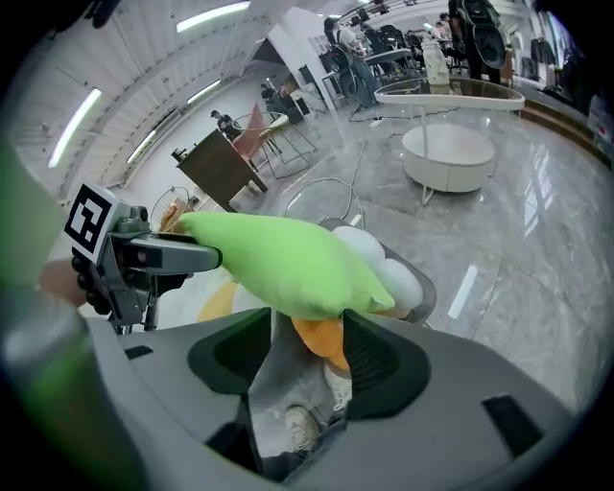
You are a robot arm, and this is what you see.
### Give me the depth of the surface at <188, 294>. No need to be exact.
0.67 m

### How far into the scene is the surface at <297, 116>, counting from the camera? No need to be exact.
3.37 m

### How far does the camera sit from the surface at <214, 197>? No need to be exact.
1.17 m

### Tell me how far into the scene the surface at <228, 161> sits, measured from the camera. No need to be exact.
1.11 m

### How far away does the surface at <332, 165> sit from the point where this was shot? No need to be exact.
1.10 m

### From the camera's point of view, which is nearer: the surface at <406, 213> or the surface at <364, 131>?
the surface at <406, 213>

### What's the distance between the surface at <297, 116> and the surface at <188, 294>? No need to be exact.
4.71 m

